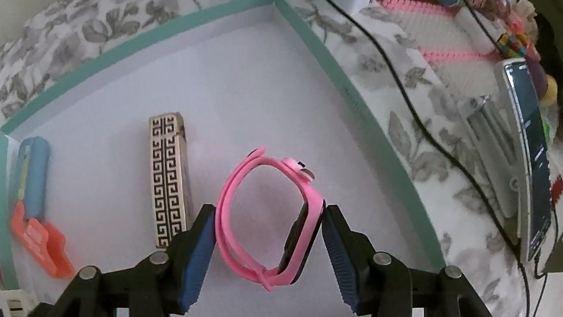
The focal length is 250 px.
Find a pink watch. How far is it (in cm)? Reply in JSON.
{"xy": [304, 230], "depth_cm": 10.6}
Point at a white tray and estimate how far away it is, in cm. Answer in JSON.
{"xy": [247, 80], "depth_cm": 17.2}
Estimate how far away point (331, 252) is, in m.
0.10
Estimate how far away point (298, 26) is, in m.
0.17
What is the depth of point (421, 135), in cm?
15.8
